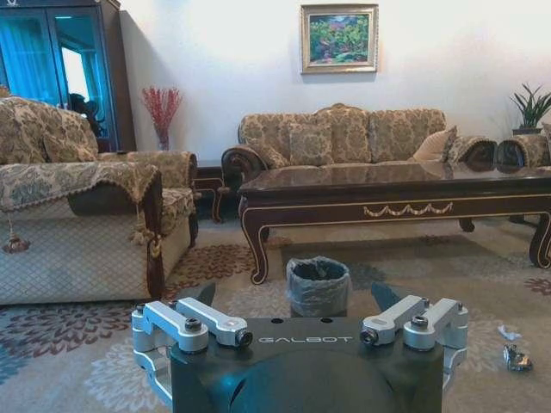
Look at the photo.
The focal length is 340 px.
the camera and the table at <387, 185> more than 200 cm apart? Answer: No.
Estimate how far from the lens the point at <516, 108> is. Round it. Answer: 366 cm.
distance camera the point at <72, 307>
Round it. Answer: 159 cm.
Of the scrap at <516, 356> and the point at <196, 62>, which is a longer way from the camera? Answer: The point at <196, 62>.
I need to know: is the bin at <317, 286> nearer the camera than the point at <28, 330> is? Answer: Yes.
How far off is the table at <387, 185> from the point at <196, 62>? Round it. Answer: 267 cm.
